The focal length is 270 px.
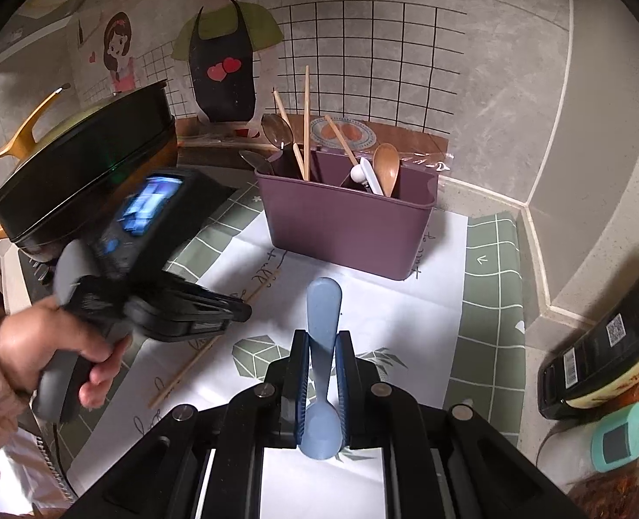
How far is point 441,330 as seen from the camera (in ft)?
0.810

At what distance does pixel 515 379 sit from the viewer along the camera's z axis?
0.189 m

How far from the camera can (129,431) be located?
170 millimetres

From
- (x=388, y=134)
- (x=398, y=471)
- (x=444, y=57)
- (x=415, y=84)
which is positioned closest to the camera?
(x=398, y=471)

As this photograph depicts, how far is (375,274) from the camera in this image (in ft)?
0.981

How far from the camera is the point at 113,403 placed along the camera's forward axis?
0.616ft

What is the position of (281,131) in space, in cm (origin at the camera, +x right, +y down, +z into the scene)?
(-4.5, -15.4, 29.2)

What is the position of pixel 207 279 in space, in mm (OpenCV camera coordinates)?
(-136, 23, 303)

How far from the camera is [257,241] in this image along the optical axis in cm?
34.6

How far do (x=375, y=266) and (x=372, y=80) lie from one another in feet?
0.845

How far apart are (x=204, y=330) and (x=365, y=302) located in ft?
0.568

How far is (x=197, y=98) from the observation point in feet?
1.417

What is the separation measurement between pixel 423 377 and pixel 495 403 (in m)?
0.080

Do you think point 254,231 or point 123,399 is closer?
point 123,399

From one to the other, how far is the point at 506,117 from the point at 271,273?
1.216 ft

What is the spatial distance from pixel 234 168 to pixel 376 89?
323 mm

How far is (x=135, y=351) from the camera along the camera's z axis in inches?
9.01

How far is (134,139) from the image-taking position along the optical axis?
0.209 metres

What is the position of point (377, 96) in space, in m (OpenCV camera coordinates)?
(0.080, -0.231, 0.319)

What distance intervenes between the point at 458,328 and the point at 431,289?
0.187ft

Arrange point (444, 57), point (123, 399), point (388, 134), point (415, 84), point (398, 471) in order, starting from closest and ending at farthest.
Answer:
point (398, 471)
point (123, 399)
point (444, 57)
point (415, 84)
point (388, 134)

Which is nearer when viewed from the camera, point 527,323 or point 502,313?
point 527,323
